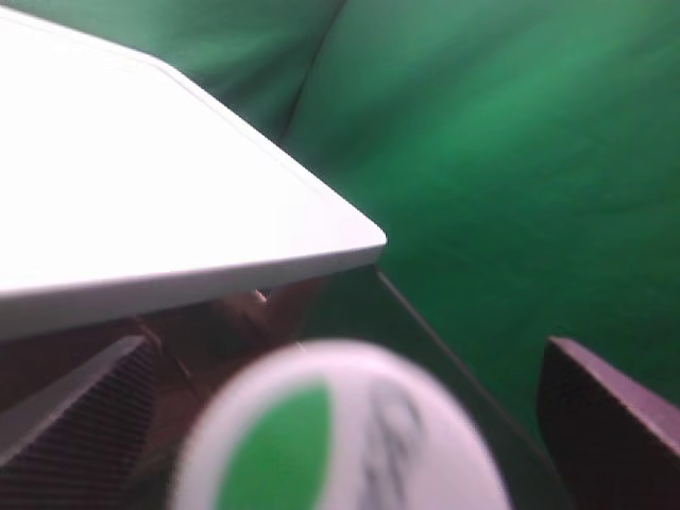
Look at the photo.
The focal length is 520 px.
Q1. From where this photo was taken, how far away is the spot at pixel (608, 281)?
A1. About 40.6 centimetres from the camera.

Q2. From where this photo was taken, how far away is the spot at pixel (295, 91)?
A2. About 50.5 centimetres from the camera.

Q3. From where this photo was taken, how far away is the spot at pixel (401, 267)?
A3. About 48.7 centimetres from the camera.

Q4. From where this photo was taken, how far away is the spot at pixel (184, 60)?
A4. About 42.2 centimetres from the camera.

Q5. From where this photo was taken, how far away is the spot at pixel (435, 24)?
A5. About 43.7 centimetres from the camera.

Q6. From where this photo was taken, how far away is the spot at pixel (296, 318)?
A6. About 30.4 centimetres from the camera.

